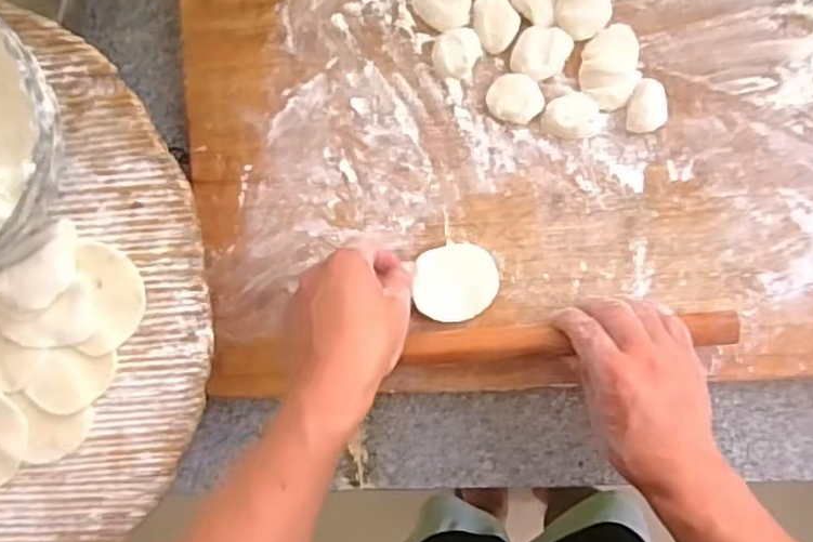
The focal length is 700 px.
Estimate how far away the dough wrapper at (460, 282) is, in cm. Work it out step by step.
Edge pixels: (411, 283), (500, 282)
Actual size ≈ 6.9 cm
Apparent size = √((500 - 411)² + (283 - 282)²) = 89 px
Depth = focal length × actual size / apparent size = 700 × 6.9 / 89 = 54.3 cm
